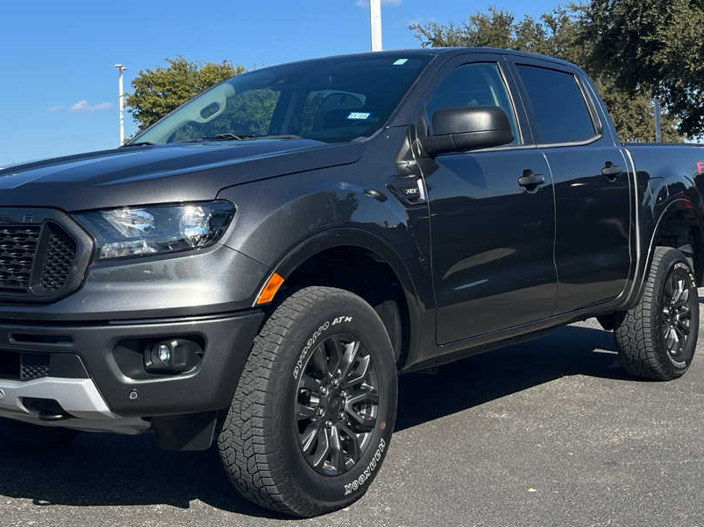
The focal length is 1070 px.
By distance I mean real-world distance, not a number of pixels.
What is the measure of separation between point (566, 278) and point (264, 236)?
2231 millimetres

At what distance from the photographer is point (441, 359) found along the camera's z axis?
475 centimetres

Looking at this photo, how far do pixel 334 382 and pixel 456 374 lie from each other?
113 inches

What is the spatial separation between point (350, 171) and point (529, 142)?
1.59m

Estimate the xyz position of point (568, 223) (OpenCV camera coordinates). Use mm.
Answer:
(1097, -208, 5492)

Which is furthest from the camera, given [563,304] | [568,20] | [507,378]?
[568,20]

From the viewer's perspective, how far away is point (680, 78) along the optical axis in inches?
1166

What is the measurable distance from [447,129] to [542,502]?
1.54m

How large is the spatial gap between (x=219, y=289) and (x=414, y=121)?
1.43 m

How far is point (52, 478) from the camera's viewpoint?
4551 mm

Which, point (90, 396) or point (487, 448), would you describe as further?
point (487, 448)

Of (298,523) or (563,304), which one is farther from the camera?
(563,304)

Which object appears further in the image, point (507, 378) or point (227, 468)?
point (507, 378)

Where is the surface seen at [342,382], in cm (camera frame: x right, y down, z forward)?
(-4, 45, 407)

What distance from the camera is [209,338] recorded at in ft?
11.8

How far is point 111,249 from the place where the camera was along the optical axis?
3.60 m

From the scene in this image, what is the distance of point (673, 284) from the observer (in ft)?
21.6

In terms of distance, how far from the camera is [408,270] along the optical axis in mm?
4380

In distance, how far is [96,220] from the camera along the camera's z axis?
362 cm

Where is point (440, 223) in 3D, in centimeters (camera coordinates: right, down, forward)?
(37, -17, 456)

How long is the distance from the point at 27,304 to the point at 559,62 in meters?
3.64

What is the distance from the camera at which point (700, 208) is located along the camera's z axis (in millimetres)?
6945

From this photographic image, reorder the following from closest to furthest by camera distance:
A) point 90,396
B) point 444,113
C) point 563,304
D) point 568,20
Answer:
point 90,396
point 444,113
point 563,304
point 568,20
